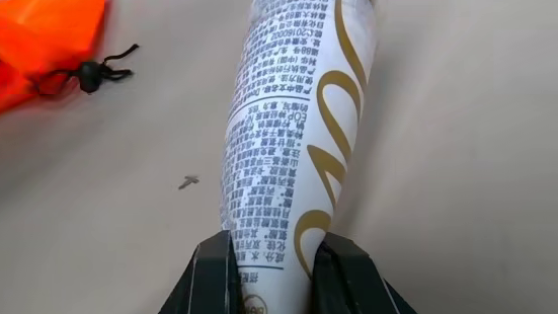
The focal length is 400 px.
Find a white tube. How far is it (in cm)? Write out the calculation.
Pixel: (309, 48)
Edge pixels: (222, 194), (333, 210)
Span in the image = sqrt((333 - 222)^2 + (210 - 194)^2) = 112 px
True span ≈ 2.3 cm
Distance = focal length * true span / span in the image = 400 * 2.3 / 112 = 8.2 cm
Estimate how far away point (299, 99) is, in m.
0.083
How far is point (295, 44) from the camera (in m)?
0.088
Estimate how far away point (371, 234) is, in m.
0.114
